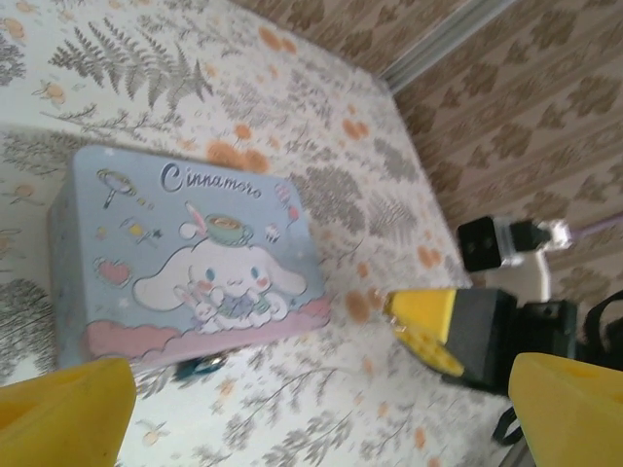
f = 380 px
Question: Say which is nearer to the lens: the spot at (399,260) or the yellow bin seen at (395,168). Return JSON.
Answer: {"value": null}

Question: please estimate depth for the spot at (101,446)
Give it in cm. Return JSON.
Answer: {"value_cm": 8.2}

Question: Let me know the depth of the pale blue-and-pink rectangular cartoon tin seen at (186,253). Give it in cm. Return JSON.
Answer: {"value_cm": 23.3}

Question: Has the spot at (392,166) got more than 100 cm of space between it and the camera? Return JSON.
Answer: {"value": false}

